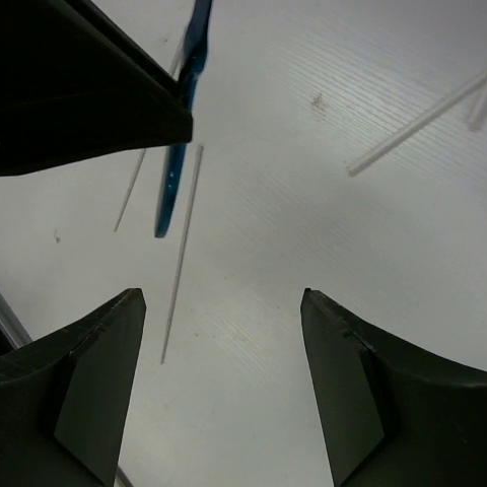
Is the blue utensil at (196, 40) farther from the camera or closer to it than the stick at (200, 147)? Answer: Closer
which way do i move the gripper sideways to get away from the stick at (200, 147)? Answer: Right
